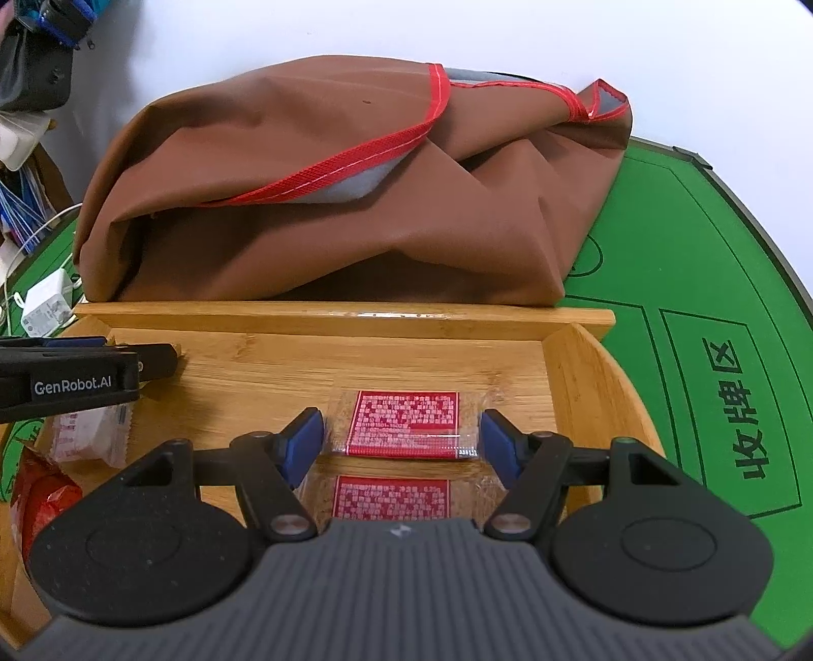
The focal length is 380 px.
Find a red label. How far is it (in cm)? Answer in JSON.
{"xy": [407, 422], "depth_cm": 16.1}
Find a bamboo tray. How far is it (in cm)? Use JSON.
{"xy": [356, 318], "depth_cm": 19.7}
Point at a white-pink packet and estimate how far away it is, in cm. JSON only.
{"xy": [92, 438], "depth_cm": 14.5}
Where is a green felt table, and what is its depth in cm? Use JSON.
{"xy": [712, 285], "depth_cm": 24.4}
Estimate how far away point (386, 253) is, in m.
0.179
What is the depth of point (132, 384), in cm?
11.8
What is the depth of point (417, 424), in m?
0.161
